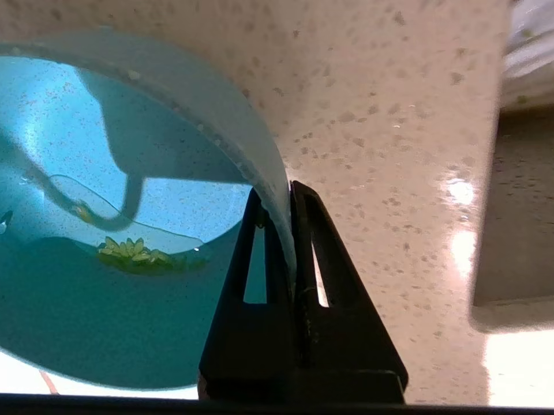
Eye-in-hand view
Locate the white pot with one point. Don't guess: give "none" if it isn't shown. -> none
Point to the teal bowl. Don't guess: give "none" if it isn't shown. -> (51, 230)
